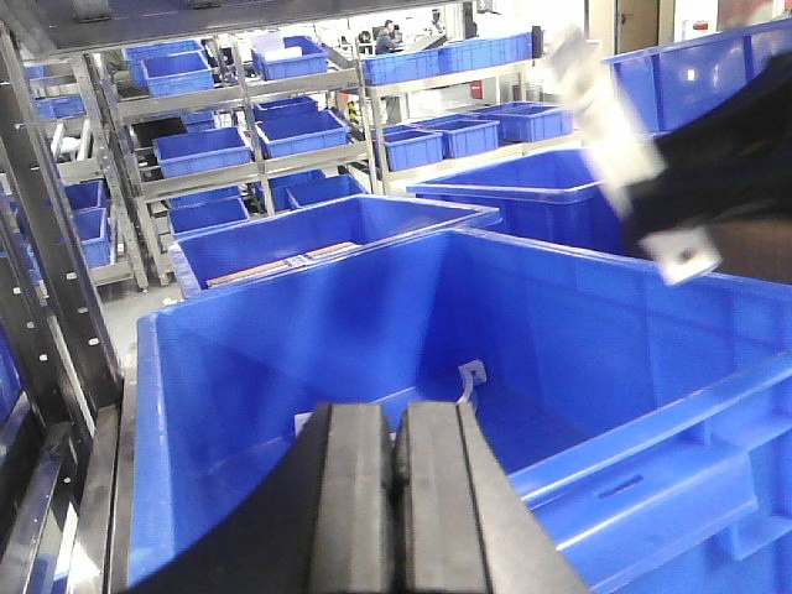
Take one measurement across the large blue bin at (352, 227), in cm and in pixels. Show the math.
Physical size ≈ 34.5 cm
Opposite edges: (174, 269), (450, 204)
Size in pixels = √((450 − 174)² + (269 − 204)²) = 284 px
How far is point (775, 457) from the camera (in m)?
0.257
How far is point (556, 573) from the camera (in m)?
0.069
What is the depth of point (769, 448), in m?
0.254
